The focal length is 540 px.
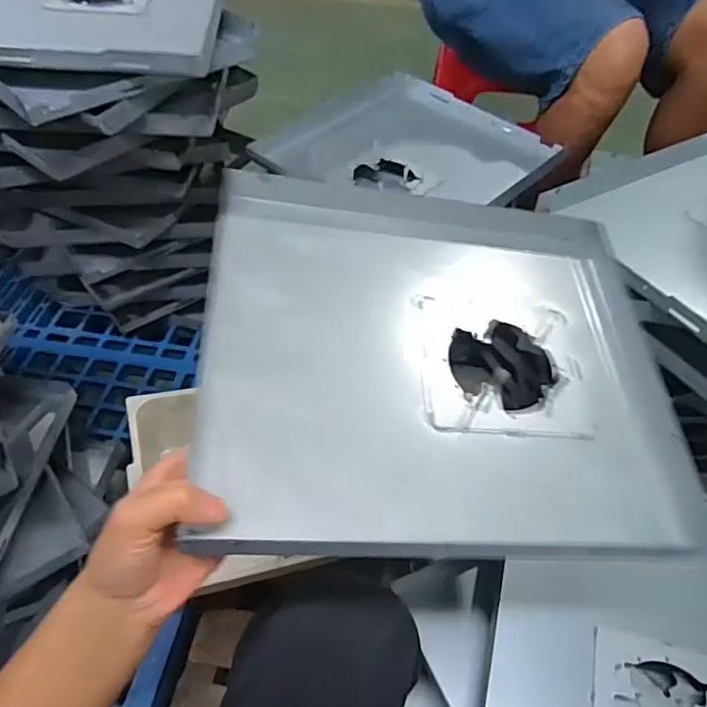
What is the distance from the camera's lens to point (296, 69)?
7.573ft

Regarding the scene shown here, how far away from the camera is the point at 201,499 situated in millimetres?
305

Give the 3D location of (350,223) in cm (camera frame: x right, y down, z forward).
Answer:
(-0.2, -11.5, 53.0)

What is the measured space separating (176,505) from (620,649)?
424 mm

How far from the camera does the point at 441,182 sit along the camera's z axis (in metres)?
0.794

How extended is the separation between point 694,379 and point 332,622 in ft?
1.514

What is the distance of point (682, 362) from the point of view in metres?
0.585

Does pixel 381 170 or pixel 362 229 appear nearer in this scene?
pixel 362 229

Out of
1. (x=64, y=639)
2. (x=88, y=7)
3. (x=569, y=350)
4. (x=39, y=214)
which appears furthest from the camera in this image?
(x=39, y=214)

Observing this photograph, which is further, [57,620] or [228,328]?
[228,328]

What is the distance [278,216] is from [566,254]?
26.9 centimetres

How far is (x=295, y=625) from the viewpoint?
0.422 meters

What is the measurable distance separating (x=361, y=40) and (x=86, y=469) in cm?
203.3

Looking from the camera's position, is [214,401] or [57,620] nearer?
[57,620]

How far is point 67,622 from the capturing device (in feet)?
0.974

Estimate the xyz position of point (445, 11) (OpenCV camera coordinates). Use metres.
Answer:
(0.147, -0.518, 0.944)

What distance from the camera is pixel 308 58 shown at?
7.516 ft

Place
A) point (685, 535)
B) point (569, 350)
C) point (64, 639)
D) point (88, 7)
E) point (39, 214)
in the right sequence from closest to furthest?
point (64, 639), point (685, 535), point (569, 350), point (88, 7), point (39, 214)

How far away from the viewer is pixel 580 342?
461 millimetres

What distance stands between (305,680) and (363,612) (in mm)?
72

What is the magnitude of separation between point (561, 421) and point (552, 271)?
168 millimetres

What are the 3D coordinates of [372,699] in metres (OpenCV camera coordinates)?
(0.016, 0.293, 0.411)

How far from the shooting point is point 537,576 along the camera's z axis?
19.61 inches
